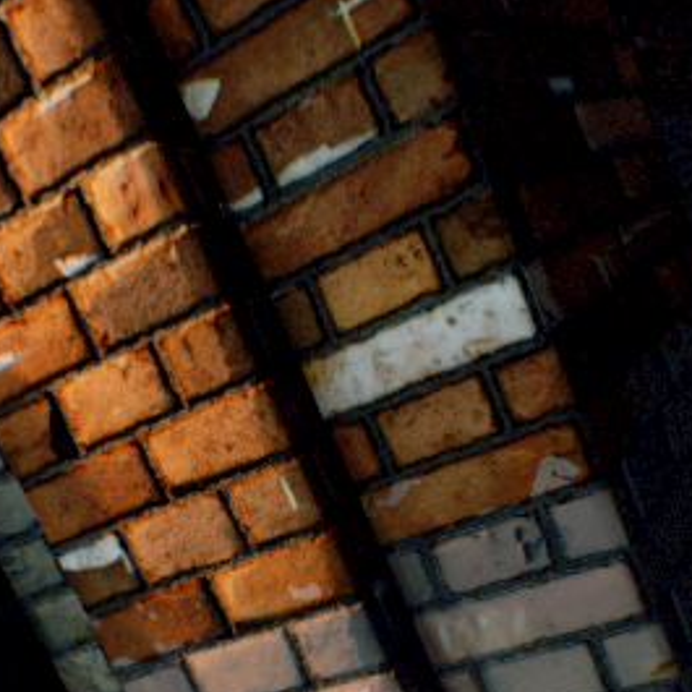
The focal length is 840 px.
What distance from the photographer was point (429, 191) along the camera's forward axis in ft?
3.35

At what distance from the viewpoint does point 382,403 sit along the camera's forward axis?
107cm

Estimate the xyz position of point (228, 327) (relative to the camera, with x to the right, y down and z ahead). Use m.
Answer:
(-0.13, -0.01, 0.94)

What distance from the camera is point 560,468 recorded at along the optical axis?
1.02 m

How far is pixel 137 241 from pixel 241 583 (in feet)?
1.36

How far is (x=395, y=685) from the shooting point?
3.11 feet

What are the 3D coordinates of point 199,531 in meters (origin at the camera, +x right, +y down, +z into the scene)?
(-0.18, 0.23, 0.98)

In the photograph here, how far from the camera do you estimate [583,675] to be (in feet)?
3.42

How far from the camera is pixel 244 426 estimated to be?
3.13 feet

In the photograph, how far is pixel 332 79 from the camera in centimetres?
104

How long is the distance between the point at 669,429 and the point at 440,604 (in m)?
0.46

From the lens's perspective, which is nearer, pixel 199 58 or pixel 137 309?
pixel 137 309

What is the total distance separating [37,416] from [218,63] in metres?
0.48

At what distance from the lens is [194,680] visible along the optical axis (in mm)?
1012

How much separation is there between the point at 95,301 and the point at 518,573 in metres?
0.62

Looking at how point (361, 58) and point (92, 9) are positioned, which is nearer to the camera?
point (92, 9)

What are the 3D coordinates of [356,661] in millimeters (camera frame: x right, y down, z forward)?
(13, 381, 956)

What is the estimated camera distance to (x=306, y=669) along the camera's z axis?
0.97 m

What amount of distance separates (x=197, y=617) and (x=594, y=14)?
3.98 ft

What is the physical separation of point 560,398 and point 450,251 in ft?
0.71
